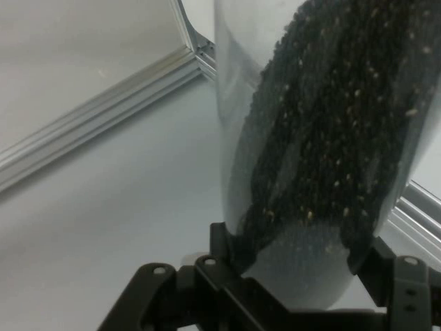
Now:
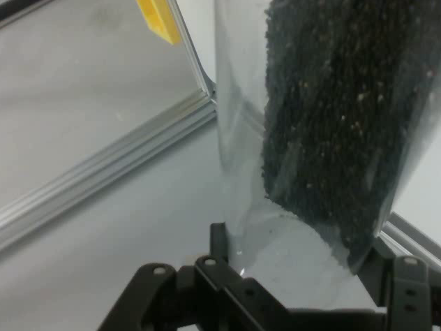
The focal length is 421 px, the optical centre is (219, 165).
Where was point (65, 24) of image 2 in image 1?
out of view
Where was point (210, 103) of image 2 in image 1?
[194, 59]
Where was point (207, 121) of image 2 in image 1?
[191, 79]
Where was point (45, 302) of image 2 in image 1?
[26, 251]
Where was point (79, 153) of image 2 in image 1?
[60, 108]
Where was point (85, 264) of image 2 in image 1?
[67, 215]
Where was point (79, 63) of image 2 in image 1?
[60, 18]
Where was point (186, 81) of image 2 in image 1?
[170, 38]
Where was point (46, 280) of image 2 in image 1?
[27, 230]
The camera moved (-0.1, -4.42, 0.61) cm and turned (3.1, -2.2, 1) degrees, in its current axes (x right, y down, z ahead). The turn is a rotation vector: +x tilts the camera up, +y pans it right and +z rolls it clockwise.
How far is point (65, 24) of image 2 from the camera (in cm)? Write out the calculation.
Same point in image 1: out of view, so can't triangulate
Depth by eye ≈ 143.8 cm
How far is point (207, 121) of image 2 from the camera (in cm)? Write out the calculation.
Same point in image 1: (191, 79)
Lens distortion: small
Without the rotation = (191, 79) rotated by (-3.1, 2.2, -1) degrees = (206, 103)
Parallax in y = 103 − 121 = -18 px
Pixels from centre = 103 − 165 = -62 px
Depth = (focal length × move down − pixels from centre × move ahead) / parallax = (421 × (-4.42) − (-62) × 0.61) / (-18) = (-1860.82 − (-37.82)) / (-18) = -1823 / (-18) = 101.3 cm
